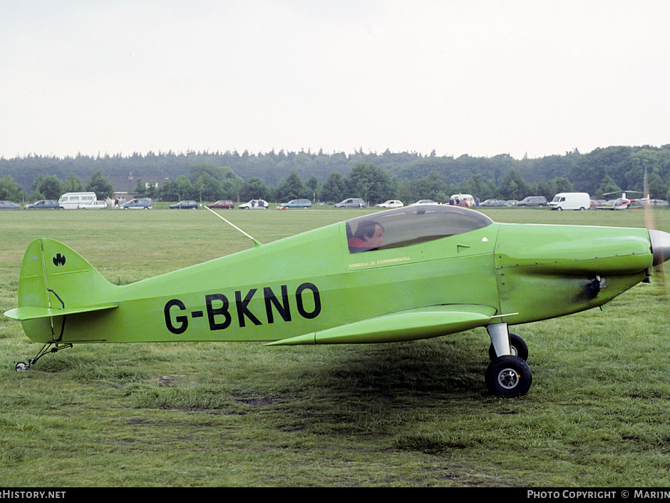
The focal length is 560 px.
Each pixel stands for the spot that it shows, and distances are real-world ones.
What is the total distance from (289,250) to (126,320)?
2.06 meters

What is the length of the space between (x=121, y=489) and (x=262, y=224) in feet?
115

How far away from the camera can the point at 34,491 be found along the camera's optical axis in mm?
4077

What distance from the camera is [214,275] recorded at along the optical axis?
21.2 feet

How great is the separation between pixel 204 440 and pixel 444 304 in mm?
2819

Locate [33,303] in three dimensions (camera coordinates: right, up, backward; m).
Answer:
(-3.58, -0.62, -6.78)

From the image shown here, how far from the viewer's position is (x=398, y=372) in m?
7.33

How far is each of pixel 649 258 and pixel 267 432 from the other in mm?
4343

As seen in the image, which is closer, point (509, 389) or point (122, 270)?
point (509, 389)

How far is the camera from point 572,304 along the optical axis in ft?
20.3

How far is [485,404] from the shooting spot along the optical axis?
593 cm

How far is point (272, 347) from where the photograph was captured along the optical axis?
8.72 m

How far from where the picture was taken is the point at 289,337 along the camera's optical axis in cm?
630

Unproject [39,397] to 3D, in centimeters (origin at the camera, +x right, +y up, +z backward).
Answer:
(-333, -164, -641)

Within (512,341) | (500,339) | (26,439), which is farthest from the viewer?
(512,341)

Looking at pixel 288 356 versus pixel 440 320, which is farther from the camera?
pixel 288 356

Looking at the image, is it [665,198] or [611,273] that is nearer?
[611,273]

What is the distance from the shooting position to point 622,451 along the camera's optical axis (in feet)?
15.3

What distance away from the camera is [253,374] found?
24.4 feet

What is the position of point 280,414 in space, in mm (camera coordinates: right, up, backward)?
(-572, -1707, -5926)

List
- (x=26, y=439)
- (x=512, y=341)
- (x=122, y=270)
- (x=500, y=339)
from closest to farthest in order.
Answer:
(x=26, y=439)
(x=500, y=339)
(x=512, y=341)
(x=122, y=270)

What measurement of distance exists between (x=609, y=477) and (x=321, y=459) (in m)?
2.24

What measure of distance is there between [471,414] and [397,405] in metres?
0.83
